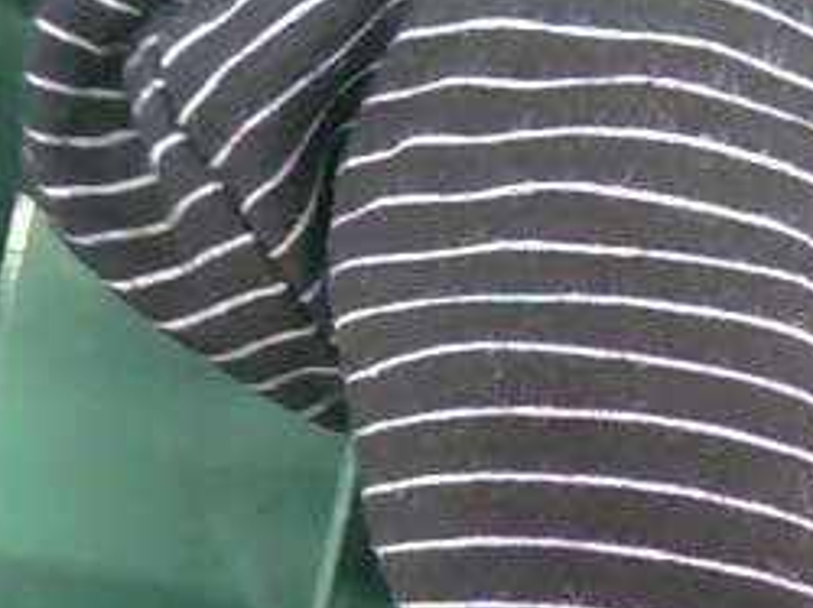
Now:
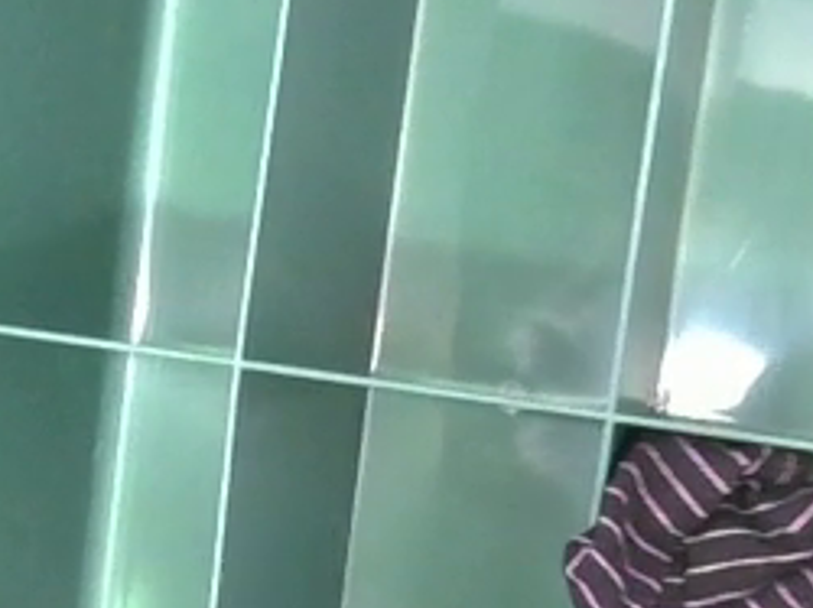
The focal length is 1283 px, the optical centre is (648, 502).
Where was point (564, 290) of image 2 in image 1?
hidden
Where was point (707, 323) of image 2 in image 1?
hidden
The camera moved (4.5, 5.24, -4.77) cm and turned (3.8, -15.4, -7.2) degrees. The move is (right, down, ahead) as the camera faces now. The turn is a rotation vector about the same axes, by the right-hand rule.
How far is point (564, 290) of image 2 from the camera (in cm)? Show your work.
Match in image 1: hidden, so can't triangulate
Estimated depth ~ 25.8 cm
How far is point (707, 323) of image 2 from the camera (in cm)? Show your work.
Match in image 1: hidden, so can't triangulate
Estimated depth ~ 25.5 cm
